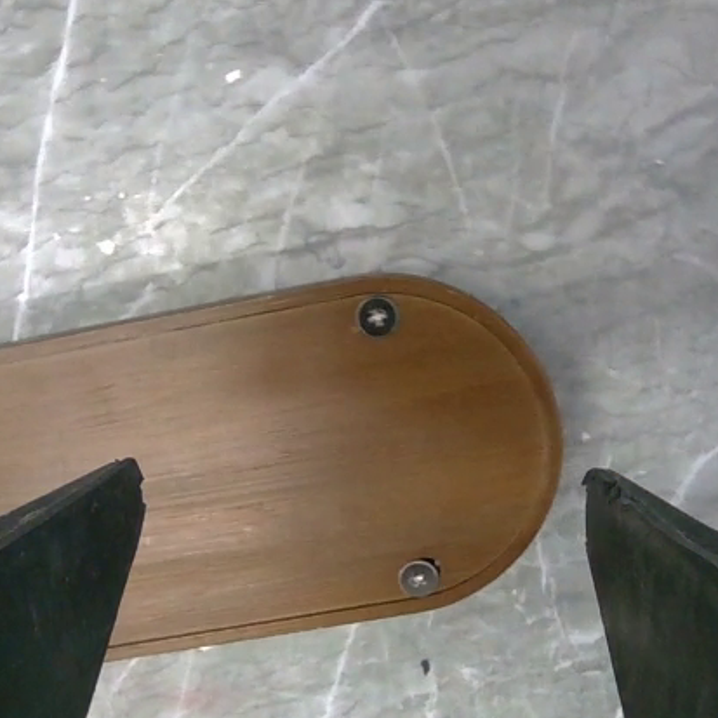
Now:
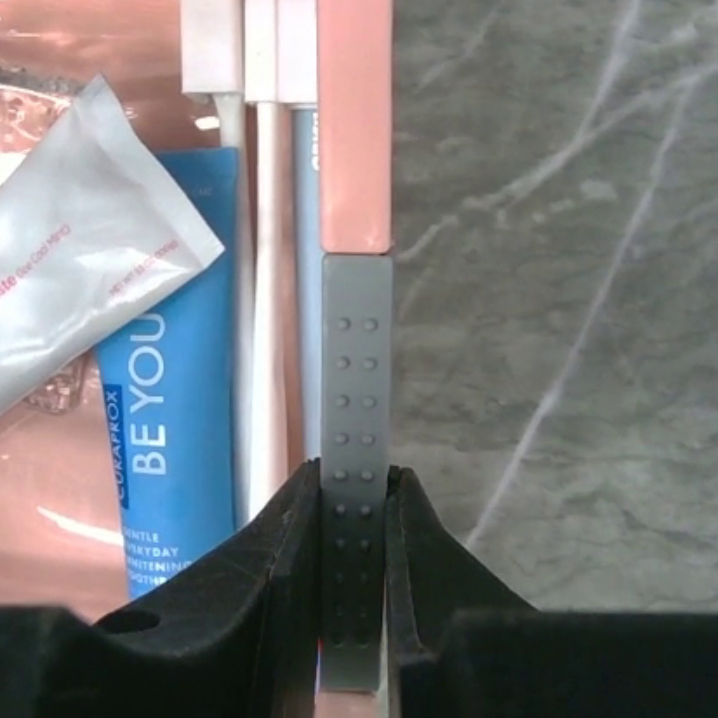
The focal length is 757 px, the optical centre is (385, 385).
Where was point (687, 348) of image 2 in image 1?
out of view
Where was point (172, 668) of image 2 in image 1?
on the gripper
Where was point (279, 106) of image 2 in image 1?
out of view
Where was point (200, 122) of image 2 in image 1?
out of view
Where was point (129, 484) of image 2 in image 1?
out of view
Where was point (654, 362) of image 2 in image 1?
out of view
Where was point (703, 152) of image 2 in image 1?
out of view
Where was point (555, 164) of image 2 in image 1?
out of view
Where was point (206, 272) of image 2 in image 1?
out of view
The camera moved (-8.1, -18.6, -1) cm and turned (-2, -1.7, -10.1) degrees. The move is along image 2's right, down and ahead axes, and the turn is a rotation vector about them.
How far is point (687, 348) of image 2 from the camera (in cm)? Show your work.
Same point in image 1: out of view, so can't triangulate
Depth ≈ 19.8 cm
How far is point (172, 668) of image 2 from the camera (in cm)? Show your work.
Same point in image 1: it moves with the camera, so can't triangulate
Depth ≈ 4.3 cm
